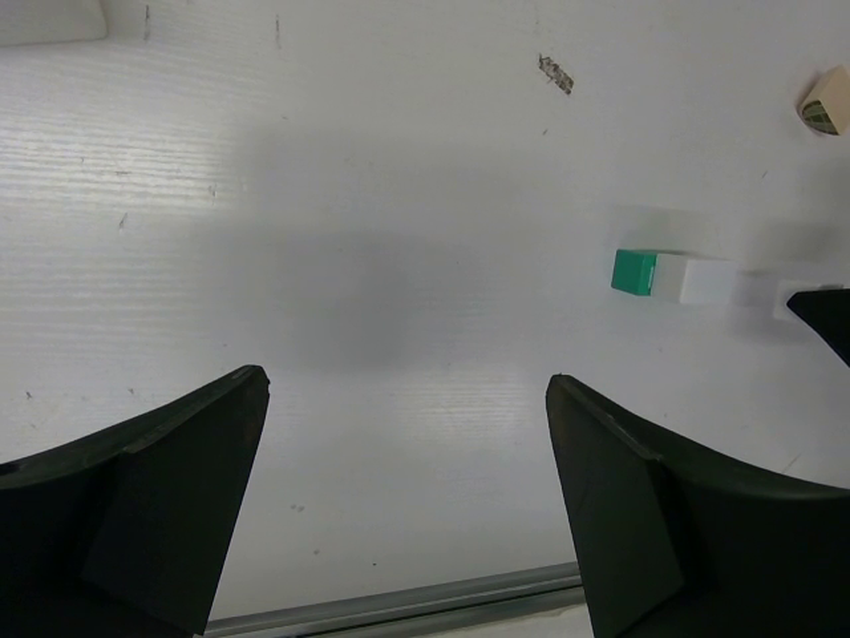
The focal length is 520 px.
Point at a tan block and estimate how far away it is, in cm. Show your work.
Pixel: (825, 109)
Opposite edges: (824, 75), (824, 132)
Size in pixels = 132 - 75 = 57 px
Real size ≈ 4.2 cm
Depth = focal length × real size / size in pixels = 520 × 4.2 / 57 = 38.3 cm
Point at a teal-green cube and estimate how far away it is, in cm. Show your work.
Pixel: (632, 265)
Opposite edges: (630, 293), (637, 251)
Size in pixels = √((637 - 630)² + (293 - 251)²) = 43 px
Real size ≈ 3.0 cm
Depth = focal length × real size / size in pixels = 520 × 3.0 / 43 = 36.3 cm
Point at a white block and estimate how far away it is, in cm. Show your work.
Pixel: (685, 278)
Opposite edges: (654, 274), (734, 286)
Size in pixels = √((734 - 654)² + (286 - 274)²) = 81 px
Real size ≈ 5.4 cm
Depth = focal length × real size / size in pixels = 520 × 5.4 / 81 = 34.7 cm
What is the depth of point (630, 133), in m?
0.37
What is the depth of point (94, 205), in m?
0.27
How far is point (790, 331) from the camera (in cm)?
47.0
